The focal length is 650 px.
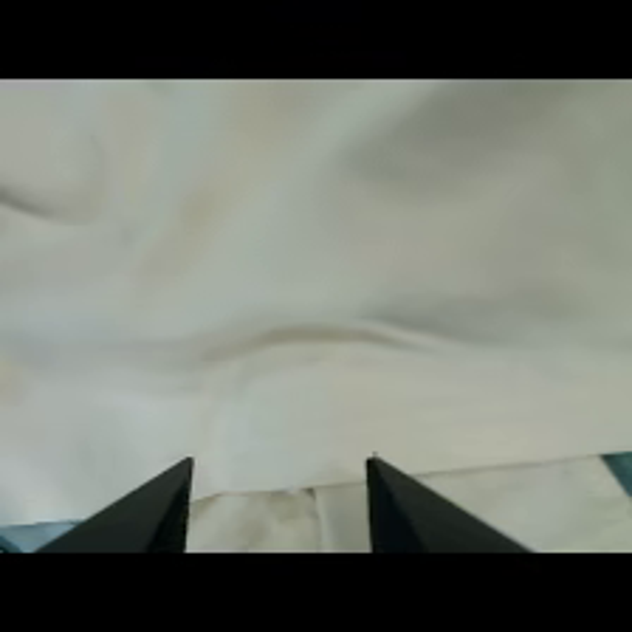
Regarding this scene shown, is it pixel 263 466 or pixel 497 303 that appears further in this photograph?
pixel 263 466

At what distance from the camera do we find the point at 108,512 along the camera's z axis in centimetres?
15.1

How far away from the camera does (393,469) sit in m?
0.184

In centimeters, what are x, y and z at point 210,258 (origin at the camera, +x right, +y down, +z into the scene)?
(-2.4, -3.5, 24.3)

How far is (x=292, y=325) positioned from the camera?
0.759 feet

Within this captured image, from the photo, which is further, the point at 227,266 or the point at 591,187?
the point at 227,266

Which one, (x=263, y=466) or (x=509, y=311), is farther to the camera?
(x=263, y=466)

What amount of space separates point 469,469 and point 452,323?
0.160 ft

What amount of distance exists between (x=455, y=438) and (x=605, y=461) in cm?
4.3

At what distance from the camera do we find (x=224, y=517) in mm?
277

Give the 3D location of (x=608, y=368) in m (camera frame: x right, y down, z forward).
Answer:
(0.090, 0.004, 0.174)

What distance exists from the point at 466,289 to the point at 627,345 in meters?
0.044

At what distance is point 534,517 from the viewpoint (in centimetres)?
20.0

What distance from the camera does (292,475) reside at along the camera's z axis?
253mm

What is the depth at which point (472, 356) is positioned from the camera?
196mm

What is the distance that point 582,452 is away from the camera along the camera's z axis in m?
0.185

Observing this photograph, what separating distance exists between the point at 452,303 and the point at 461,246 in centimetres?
1.7

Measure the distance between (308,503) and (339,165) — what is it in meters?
0.129

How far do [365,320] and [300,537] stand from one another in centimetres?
9.9

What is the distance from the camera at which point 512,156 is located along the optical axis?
0.565ft

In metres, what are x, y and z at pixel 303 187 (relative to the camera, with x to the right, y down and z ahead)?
(0.010, -0.054, 0.211)
